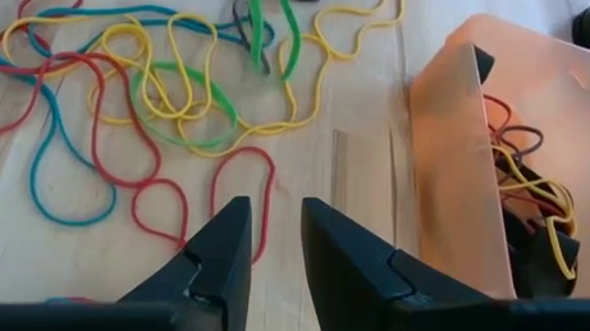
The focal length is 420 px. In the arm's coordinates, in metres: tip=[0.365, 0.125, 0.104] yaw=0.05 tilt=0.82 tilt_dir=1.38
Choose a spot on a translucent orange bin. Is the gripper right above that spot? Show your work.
Translucent orange bin: pixel (553, 79)
Where the gripper would land: (209, 277)
Error right in the picture ≈ 0.243 m
Error up in the picture ≈ 0.144 m
Picture right, in the arm's axes = (cos(yaw), sin(yaw)) = (cos(0.05), sin(0.05)) = (0.999, 0.050)
Picture up, in the arm's axes = (-sin(yaw), cos(yaw)) = (-0.050, 0.999)
Move = error right · picture right + error up · picture up = 0.243 · (0.999, 0.050) + 0.144 · (-0.050, 0.999) = (0.236, 0.156) m
Goal = tip + move = (0.365, 0.125) + (0.236, 0.156) = (0.601, 0.281) m
Length of the move = √(0.236² + 0.156²) = 0.283 m
Lined up (within 0.02 m)? 0.283 ≥ 0.02, so no
